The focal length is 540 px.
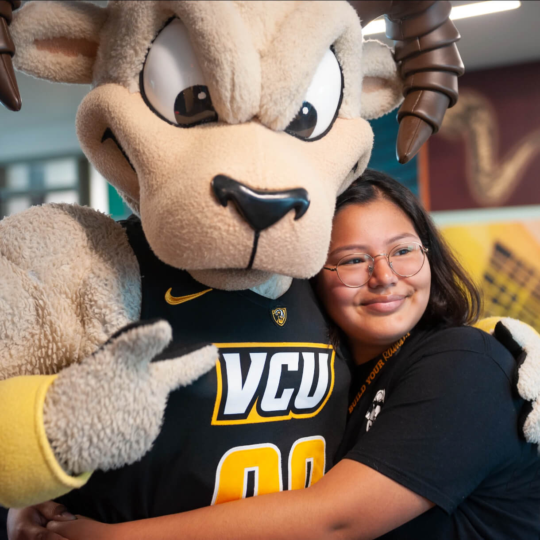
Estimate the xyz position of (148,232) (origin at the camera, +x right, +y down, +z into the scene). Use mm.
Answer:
(-148, -45, 654)

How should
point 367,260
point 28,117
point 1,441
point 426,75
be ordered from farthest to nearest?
point 28,117 > point 367,260 > point 426,75 > point 1,441

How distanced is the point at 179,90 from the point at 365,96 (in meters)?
0.35

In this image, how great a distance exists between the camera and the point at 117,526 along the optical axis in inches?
28.8

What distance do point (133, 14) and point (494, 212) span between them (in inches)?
149

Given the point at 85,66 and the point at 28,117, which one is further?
the point at 28,117

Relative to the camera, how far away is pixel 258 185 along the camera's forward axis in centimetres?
59

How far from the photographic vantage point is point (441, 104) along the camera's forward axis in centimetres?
82

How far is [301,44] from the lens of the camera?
0.64 metres

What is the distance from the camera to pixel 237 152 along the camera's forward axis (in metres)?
0.60

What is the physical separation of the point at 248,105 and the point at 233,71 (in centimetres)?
4

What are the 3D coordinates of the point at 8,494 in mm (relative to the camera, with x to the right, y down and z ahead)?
(-277, 237, 569)

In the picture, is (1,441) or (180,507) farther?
(180,507)

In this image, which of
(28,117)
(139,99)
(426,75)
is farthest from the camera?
(28,117)

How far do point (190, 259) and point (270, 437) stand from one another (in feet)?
1.07

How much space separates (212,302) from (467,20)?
3.28m

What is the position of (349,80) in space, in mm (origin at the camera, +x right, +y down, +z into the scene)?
(109, -260, 740)

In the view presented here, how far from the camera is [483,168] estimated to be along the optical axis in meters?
4.03

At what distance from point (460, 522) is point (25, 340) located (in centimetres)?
74

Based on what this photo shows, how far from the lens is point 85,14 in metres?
0.71

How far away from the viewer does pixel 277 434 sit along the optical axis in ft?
2.63

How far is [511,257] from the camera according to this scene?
12.5 feet

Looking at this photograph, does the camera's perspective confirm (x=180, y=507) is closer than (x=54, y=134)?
Yes
